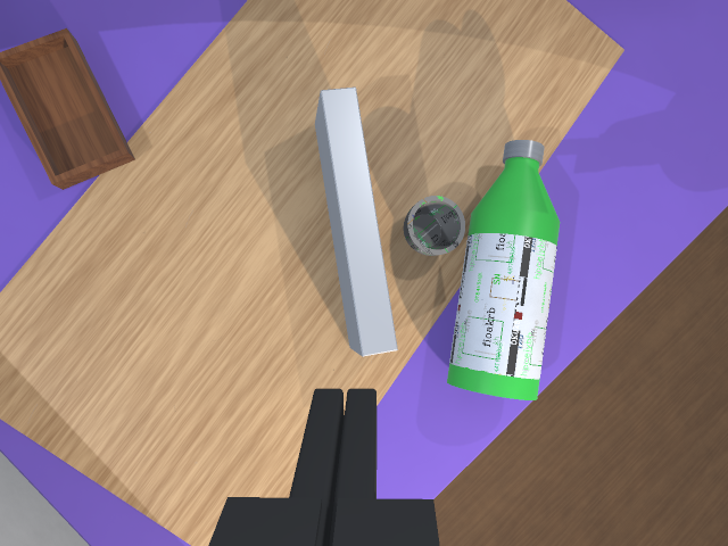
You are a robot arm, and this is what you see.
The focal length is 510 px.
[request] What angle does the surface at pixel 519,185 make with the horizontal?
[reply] 36 degrees.
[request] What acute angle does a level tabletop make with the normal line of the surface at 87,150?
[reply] 90 degrees.
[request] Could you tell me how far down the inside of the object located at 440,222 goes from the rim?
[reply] 3.2 centimetres.
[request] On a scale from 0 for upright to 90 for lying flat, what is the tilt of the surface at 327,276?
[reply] 90 degrees.
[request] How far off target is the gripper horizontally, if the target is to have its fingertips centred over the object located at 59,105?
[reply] 24.6 centimetres.
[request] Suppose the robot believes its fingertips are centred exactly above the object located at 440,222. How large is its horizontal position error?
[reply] 13.1 centimetres.
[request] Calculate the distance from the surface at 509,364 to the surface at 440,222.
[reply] 12.8 centimetres.
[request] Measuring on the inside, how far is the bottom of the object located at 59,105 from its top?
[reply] 1.4 centimetres.
